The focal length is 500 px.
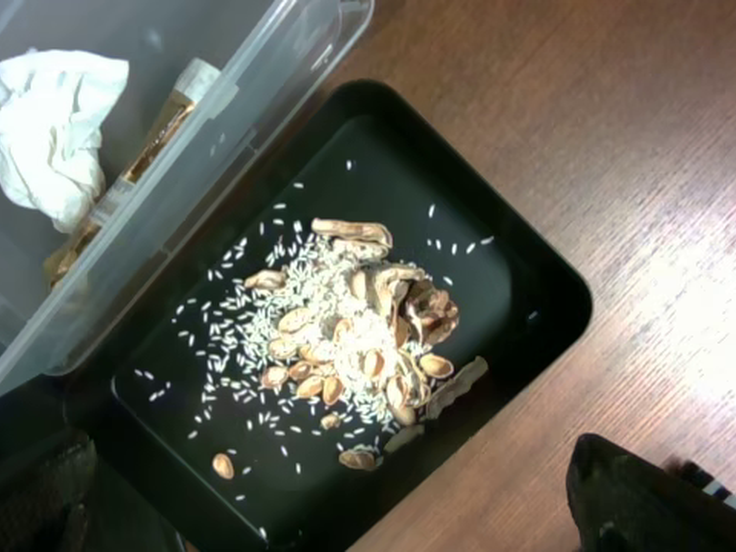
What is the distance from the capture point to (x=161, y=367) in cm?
32.0

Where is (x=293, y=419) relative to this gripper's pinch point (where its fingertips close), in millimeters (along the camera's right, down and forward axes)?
(-41, 59, 227)

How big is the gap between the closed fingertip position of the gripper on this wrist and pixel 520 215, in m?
0.223

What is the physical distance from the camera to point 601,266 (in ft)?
1.020

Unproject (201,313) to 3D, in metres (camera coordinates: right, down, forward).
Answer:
(-0.108, 0.024, 0.315)

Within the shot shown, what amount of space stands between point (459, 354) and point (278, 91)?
19.4cm

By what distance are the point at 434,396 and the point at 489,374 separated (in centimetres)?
3.6

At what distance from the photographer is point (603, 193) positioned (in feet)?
1.004

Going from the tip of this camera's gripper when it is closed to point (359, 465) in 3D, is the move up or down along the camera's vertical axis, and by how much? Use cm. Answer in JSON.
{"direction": "down", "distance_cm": 8.8}

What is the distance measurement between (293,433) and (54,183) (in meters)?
0.208

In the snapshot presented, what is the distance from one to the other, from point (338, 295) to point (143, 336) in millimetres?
132

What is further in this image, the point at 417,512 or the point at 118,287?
the point at 417,512

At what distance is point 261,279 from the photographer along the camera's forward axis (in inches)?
12.27

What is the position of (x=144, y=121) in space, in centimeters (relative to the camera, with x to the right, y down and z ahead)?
(-14.0, -9.7, 30.0)

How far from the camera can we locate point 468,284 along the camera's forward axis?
309 millimetres

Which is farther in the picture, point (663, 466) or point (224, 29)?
point (663, 466)

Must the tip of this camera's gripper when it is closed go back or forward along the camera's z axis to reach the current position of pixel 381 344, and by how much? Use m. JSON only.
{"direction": "forward", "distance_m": 0.211}

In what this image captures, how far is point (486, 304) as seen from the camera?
31.1 cm

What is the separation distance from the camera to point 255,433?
0.323m

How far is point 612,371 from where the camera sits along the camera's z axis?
319 millimetres

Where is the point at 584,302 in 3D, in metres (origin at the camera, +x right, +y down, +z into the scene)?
(0.124, 0.015, 0.296)

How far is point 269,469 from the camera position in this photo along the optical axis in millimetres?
326

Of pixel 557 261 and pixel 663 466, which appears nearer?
pixel 557 261

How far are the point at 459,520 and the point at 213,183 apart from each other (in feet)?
0.881

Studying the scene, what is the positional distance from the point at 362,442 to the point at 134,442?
153 mm
